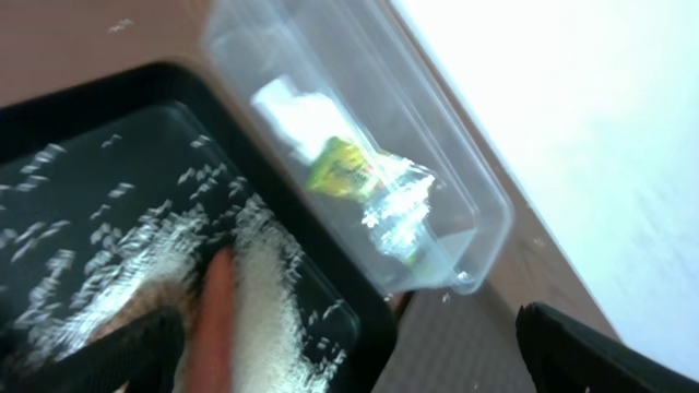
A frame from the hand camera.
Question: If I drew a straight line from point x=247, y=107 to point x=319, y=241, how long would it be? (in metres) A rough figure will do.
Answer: approximately 0.14 m

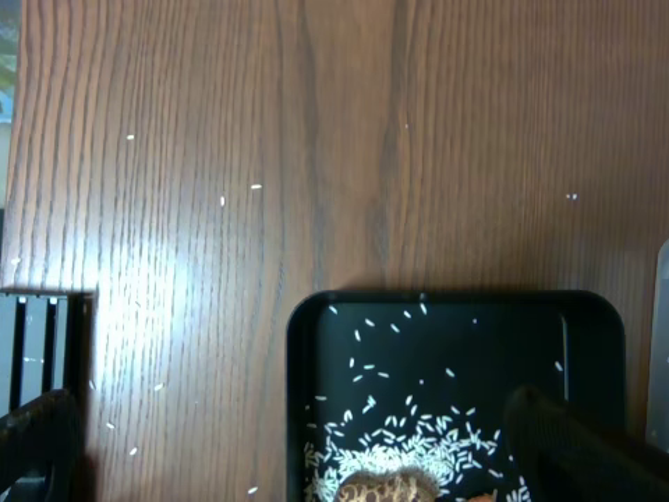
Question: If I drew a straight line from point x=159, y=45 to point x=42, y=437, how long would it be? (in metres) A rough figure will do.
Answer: approximately 0.29 m

